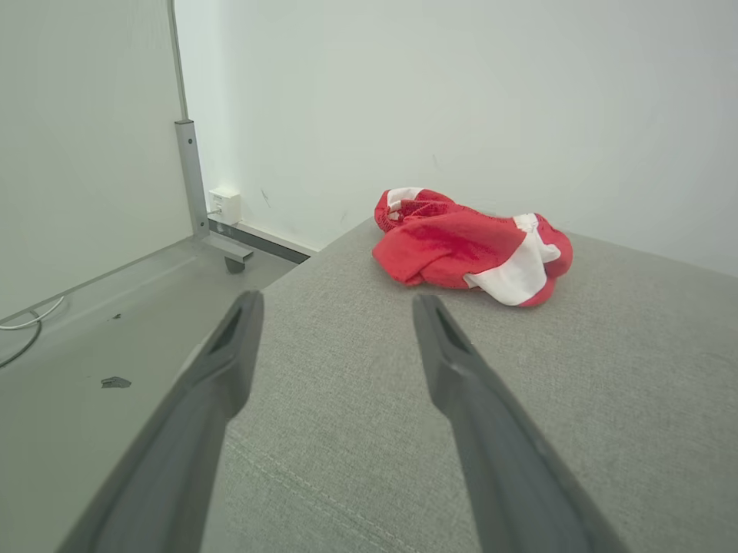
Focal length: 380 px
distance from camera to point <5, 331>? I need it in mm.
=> 724
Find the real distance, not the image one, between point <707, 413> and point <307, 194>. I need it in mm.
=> 857
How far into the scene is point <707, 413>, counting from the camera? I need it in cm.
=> 26.5
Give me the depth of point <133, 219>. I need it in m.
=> 0.813
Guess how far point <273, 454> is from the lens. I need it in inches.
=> 9.0
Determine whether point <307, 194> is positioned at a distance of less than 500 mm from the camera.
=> no
